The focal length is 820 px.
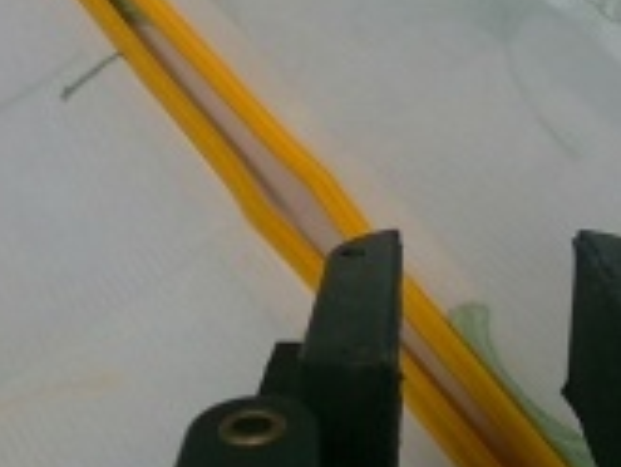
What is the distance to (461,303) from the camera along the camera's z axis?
0.14 m

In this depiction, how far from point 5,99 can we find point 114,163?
30 millimetres

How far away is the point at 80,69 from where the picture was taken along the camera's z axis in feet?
0.58

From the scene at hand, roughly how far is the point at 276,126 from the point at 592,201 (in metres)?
0.06

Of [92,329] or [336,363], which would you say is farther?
[92,329]

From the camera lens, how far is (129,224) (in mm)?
155

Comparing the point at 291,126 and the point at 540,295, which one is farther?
the point at 291,126

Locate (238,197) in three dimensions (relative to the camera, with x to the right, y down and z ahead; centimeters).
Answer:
(-1.3, -0.7, 15.4)

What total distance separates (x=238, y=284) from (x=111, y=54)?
0.206 feet

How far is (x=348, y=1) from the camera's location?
0.17 m

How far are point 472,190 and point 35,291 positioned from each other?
3.14 inches

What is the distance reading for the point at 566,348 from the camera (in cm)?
12.9

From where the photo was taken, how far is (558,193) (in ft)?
0.47

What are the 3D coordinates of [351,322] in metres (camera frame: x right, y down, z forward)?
(0.004, 0.009, 0.080)

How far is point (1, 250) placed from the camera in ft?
0.52

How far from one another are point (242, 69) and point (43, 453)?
8.1 cm

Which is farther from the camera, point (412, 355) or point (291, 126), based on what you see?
point (291, 126)

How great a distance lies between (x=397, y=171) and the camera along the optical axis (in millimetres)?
151

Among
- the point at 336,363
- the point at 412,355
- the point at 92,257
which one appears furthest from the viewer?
the point at 92,257

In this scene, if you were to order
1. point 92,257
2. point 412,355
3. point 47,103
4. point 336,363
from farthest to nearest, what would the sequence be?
point 47,103
point 92,257
point 412,355
point 336,363

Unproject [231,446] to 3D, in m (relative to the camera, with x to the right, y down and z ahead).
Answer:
(-0.006, 0.017, 0.068)

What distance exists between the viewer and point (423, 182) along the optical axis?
0.489 ft

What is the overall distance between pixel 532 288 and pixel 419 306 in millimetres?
19
